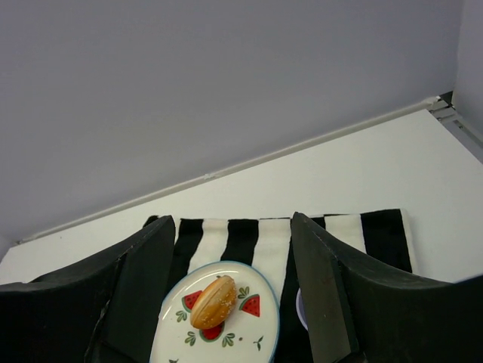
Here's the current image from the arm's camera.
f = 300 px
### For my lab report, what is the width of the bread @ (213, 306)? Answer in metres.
approx. 0.049 metres

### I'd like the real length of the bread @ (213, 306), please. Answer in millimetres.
approx. 81 millimetres

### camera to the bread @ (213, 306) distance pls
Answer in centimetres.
approx. 41.3 centimetres

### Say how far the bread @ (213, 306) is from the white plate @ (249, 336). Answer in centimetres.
approx. 6.3 centimetres

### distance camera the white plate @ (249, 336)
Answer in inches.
approx. 16.0 inches

